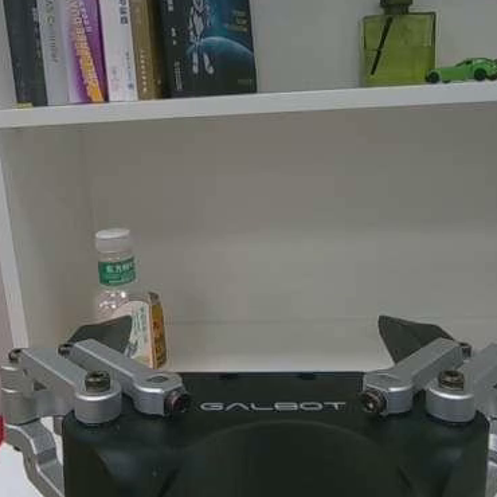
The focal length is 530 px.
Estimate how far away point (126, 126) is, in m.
0.724
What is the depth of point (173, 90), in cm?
53.1
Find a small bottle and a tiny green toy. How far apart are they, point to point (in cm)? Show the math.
Small bottle: pixel (117, 272), depth ≈ 55.3 cm
Tiny green toy: pixel (473, 69), depth ≈ 50.8 cm
Difference in the image plane ≈ 40.4 cm
Depth difference = 55.3 - 50.8 = 4.5 cm
Total distance = √(difference in the image plane² + depth difference²) = √(40.4² + 4.5²) = 40.6 cm
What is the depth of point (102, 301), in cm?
55.8
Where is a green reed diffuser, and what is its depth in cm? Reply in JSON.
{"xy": [398, 36], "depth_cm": 64.0}
